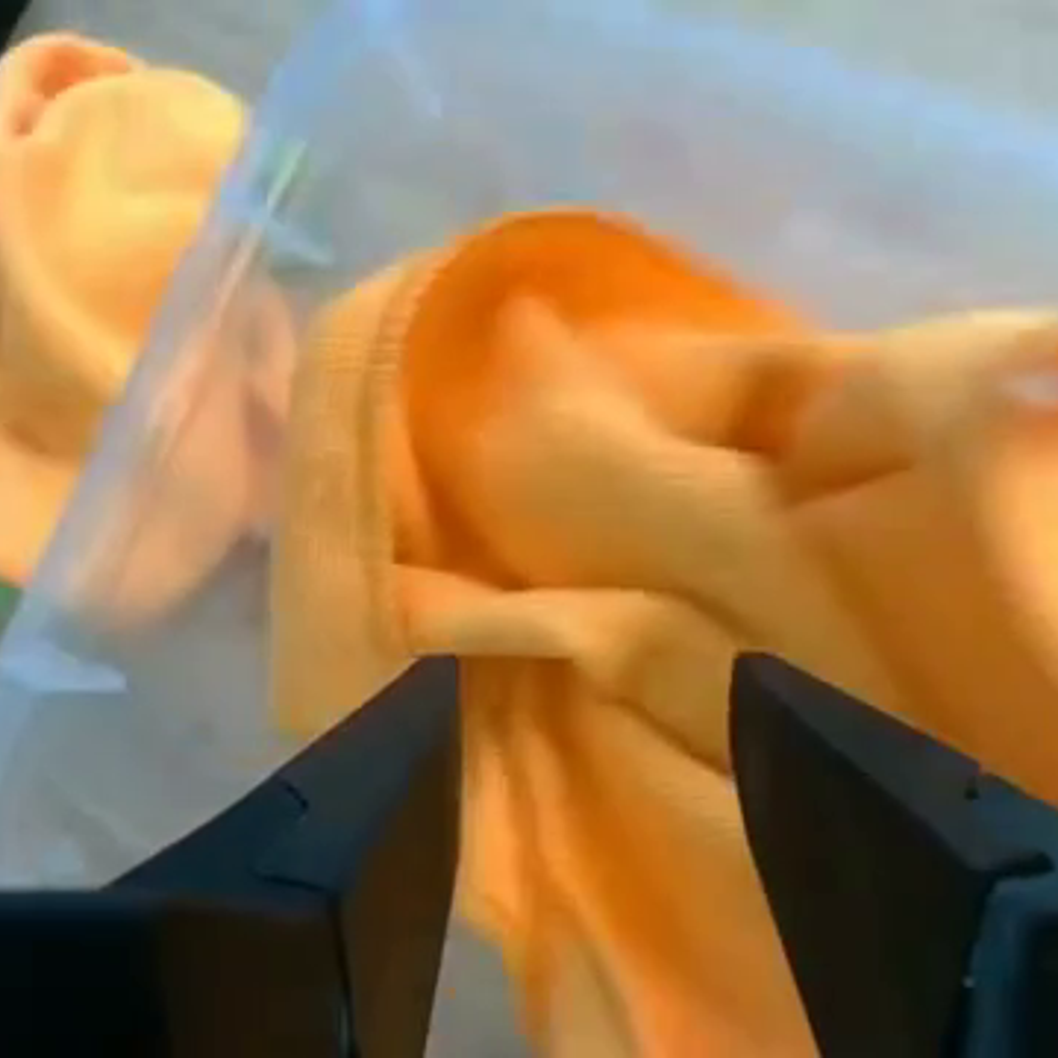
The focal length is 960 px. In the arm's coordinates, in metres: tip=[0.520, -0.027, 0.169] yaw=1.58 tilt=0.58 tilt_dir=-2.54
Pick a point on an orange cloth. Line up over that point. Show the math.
Orange cloth: pixel (797, 530)
Going straight down, the gripper lands at: (685, 677)
Error right in the image ≈ 0.018 m
Error up in the image ≈ 0.022 m
Image right, in the arm's axes = (cos(yaw), sin(yaw)) = (cos(1.58), sin(1.58)) = (-0.009, 1.000)
Image up, in the arm's axes = (-sin(yaw), cos(yaw)) = (-1.000, -0.009)
Move = error right × image right + error up × image up = 0.018 × (-0.009, 1.000) + 0.022 × (-1.000, -0.009) = (-0.022, 0.018) m
New position = tip + move = (0.520, -0.027) + (-0.022, 0.018) = (0.498, -0.009) m
Length of the move = √((-0.022)² + 0.018²) = 0.028 m
Lined up before moving (within 0.02 m)? 0.028 ≥ 0.02, so no
